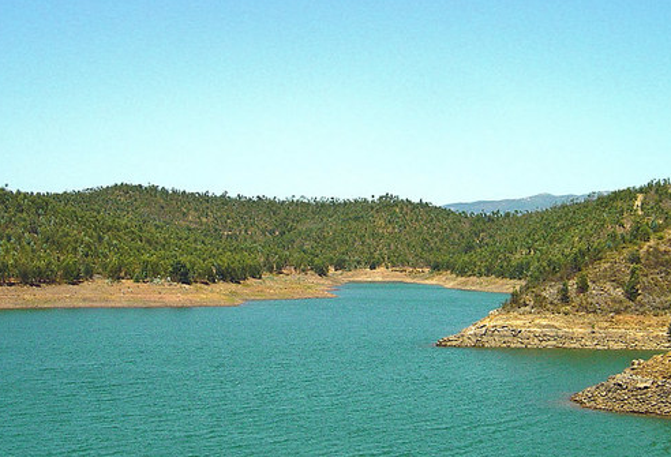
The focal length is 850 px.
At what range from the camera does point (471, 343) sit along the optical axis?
205 feet

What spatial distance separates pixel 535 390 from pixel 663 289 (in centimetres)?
2480

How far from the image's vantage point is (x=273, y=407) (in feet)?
127

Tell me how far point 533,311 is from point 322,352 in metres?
17.6

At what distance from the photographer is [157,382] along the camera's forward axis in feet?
149

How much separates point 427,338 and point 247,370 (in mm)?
22921

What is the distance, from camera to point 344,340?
67368 mm

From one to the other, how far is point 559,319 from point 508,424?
29.0 meters

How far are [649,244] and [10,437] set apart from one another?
52045 mm

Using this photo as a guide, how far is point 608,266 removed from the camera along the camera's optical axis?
65.7 metres

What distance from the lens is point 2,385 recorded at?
43094 mm

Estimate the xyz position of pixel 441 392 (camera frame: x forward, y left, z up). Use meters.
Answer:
(43.79, -5.41, -8.37)

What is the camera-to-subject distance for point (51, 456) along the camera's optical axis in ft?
96.8

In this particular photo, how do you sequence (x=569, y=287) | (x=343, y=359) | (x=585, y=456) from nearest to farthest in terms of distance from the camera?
(x=585, y=456) < (x=343, y=359) < (x=569, y=287)

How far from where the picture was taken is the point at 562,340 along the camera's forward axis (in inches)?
2389

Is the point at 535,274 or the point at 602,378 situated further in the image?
the point at 535,274

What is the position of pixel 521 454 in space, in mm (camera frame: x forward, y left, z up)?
(31036, -6747, -8198)

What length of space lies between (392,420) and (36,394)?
17127 mm

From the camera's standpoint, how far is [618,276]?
214 ft

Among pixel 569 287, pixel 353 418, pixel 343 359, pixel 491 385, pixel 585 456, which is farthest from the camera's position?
pixel 569 287

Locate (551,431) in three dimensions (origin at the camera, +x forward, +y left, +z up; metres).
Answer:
(34.78, -8.79, -8.26)

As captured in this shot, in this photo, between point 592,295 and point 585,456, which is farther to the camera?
point 592,295
